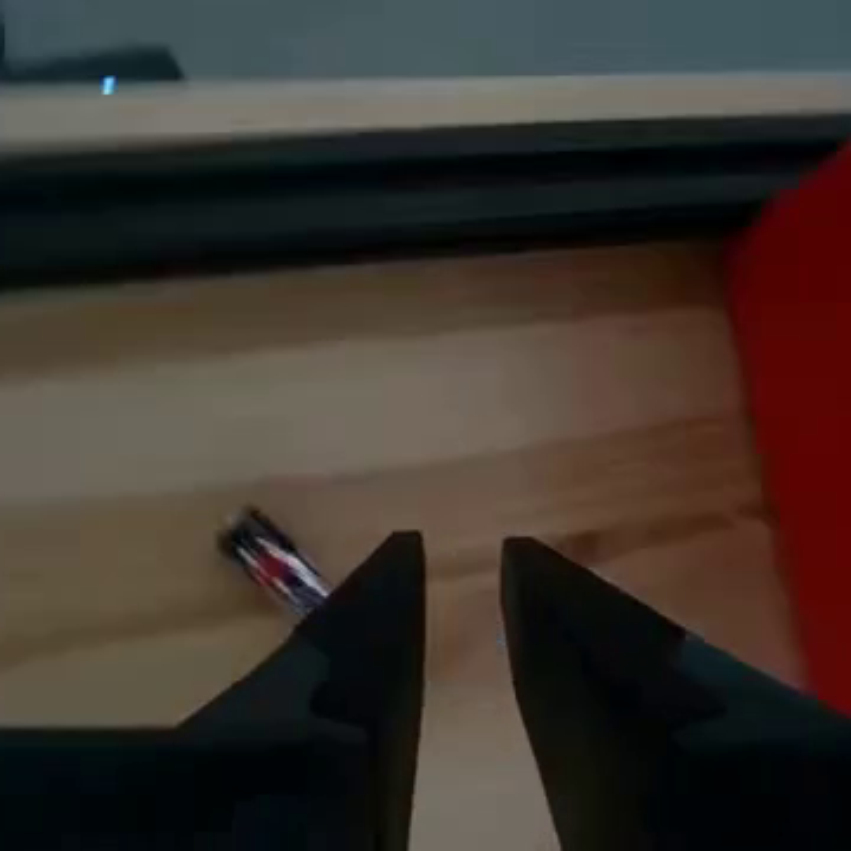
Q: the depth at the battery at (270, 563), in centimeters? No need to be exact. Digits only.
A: 14
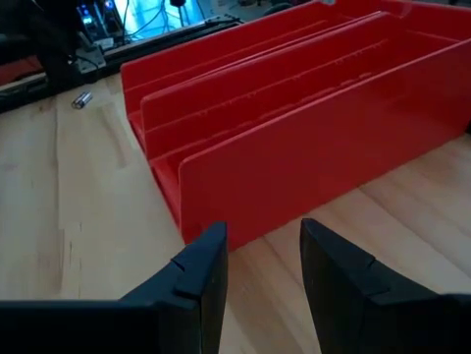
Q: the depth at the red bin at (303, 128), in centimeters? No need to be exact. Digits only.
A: 20
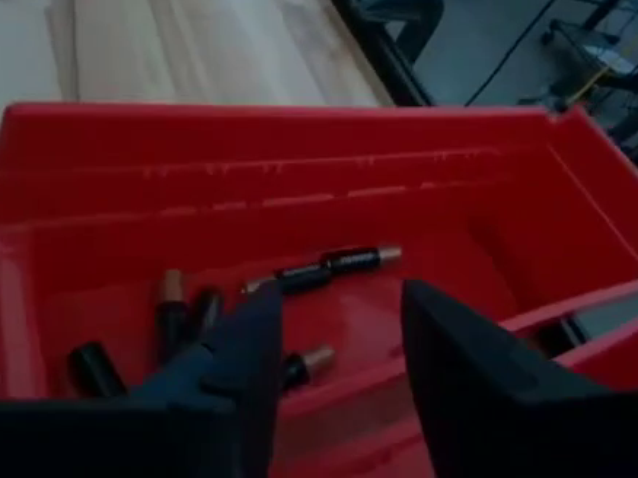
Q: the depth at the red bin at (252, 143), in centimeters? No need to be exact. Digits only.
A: 18
